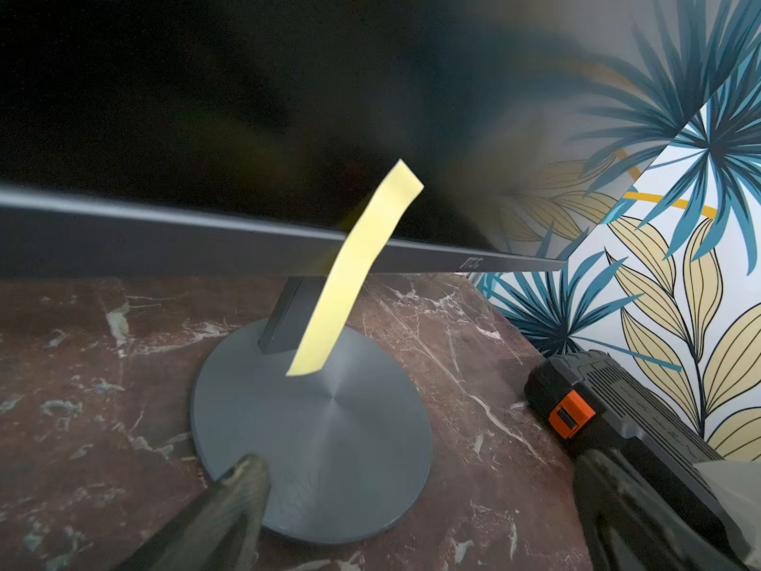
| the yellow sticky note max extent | 0.075 metres |
